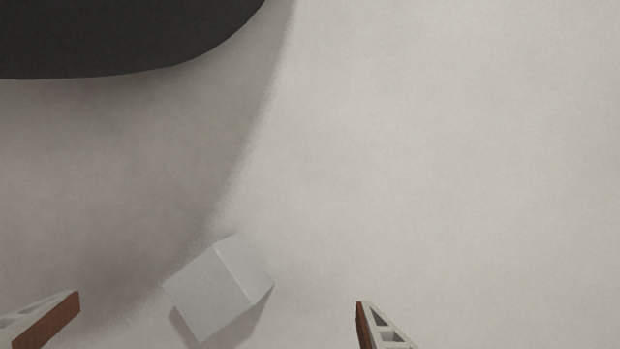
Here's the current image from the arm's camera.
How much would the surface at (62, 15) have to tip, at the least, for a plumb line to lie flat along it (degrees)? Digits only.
8
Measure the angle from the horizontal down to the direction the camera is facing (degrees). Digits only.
79
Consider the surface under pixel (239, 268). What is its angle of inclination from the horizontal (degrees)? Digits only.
90
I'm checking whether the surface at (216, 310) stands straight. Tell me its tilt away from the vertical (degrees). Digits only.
90
